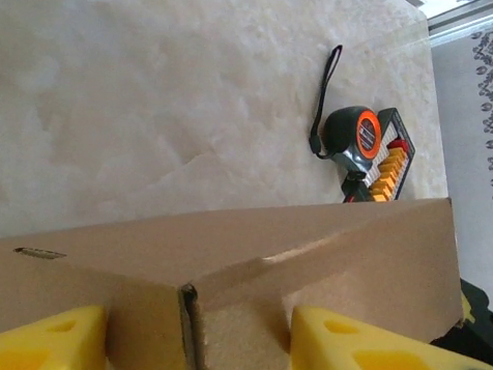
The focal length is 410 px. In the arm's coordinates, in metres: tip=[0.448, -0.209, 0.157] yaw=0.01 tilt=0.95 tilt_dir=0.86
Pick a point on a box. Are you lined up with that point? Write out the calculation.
Box: at (199, 289)
Spot straight below the gripper: (199, 327)
Gap right in the picture ≈ -0.014 m
Gap up in the picture ≈ 0.009 m
Picture right, in the arm's axes = (cos(yaw), sin(yaw)) = (cos(0.01), sin(0.01)) = (1.000, 0.010)
Picture up, in the arm's axes = (-sin(yaw), cos(yaw)) = (-0.010, 1.000)
Move = gap right × picture right + gap up × picture up = -0.014 × (1.000, 0.010) + 0.009 × (-0.010, 1.000) = (-0.014, 0.009) m
New position = tip + move = (0.448, -0.209) + (-0.014, 0.009) = (0.434, -0.200) m
Distance to move = √((-0.014)² + 0.009²) = 0.017 m
Lined up (within 0.02 m)? 0.017 < 0.02, so yes
